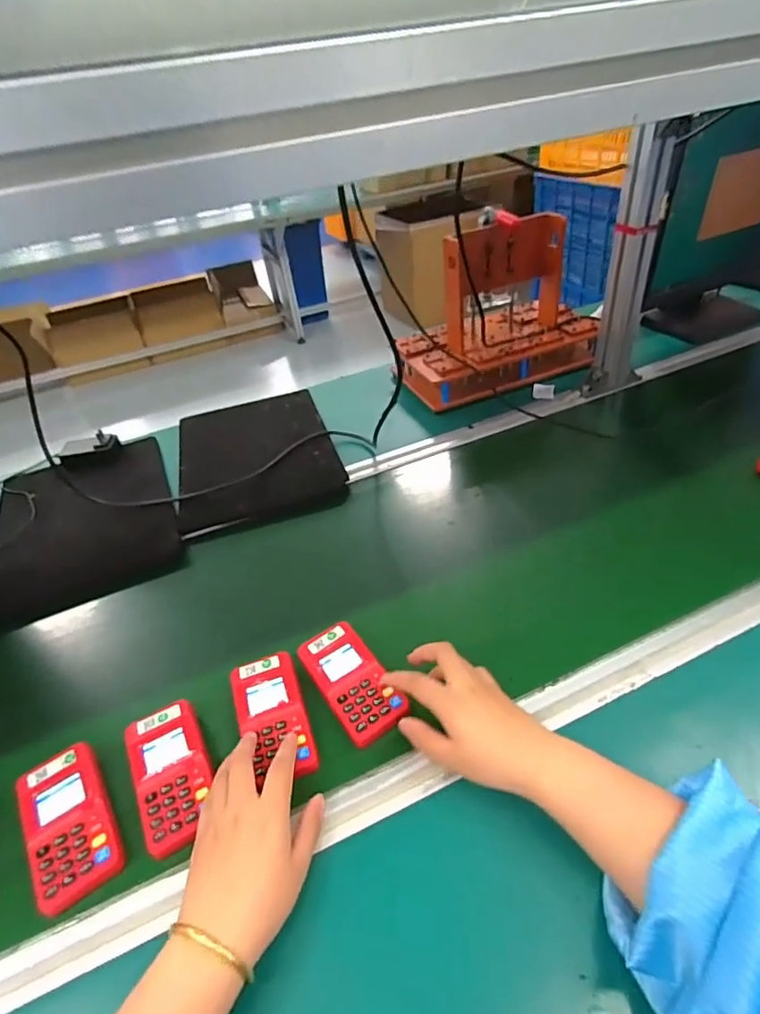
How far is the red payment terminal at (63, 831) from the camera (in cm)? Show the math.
Edge pixels: (47, 760), (88, 896)
Actual size ≈ 12.0 cm
Size in the image = √((88 − 47)² + (896 − 760)²) = 142 px
Focal length ≈ 530 px
Depth = focal length × actual size ÷ size in the image = 530 × 12.0 ÷ 142 = 44.8 cm
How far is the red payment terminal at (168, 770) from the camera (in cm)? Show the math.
Edge pixels: (158, 710), (186, 846)
Actual size ≈ 12.5 cm
Size in the image = √((186 − 158)² + (846 − 710)²) = 139 px
Depth = focal length × actual size ÷ size in the image = 530 × 12.5 ÷ 139 = 47.7 cm
